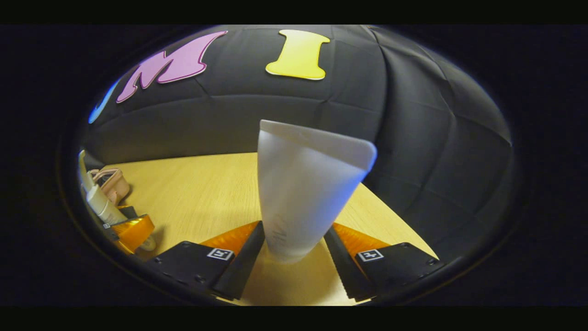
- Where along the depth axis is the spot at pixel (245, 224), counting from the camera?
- 17.8 centimeters
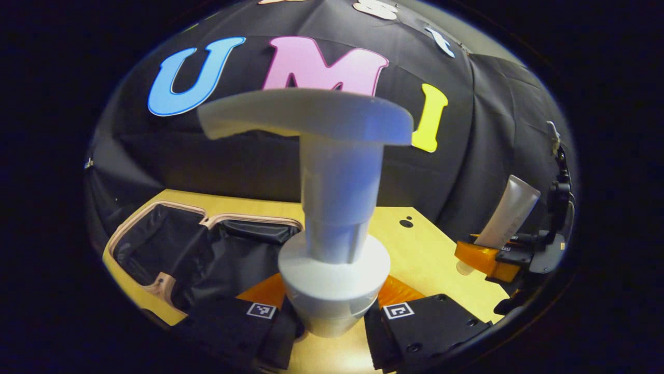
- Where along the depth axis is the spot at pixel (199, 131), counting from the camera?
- 33.2 centimeters
